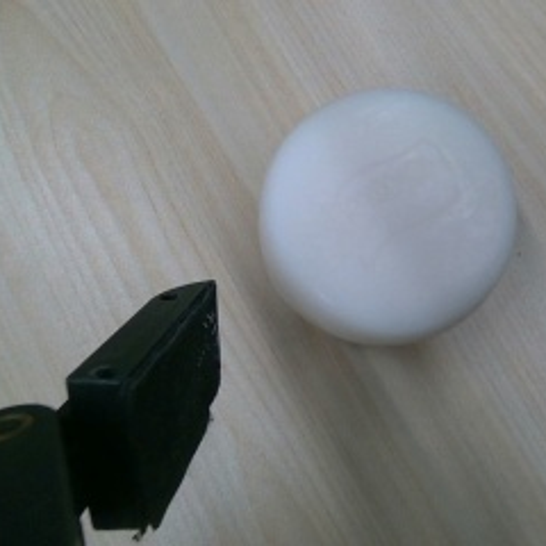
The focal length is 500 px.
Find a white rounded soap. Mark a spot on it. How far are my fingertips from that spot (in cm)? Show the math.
Where the fingertips would meet: at (386, 301), depth ≈ 11.2 cm
White rounded soap: at (390, 199), depth ≈ 11.9 cm
Forward = object depth - fingertip depth = 11.9 - 11.2 = 0.7 cm
Right of the fingertips ≈ 0.1 cm
Down from the fingertips ≈ -2.4 cm
Straight-line distance = √(forward² + right² + down²) = √(0.7² + 0.1² + (-2.4)²) = 2.5 cm
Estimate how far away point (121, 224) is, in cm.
15.2
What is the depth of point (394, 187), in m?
0.12
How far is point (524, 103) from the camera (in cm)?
16.2
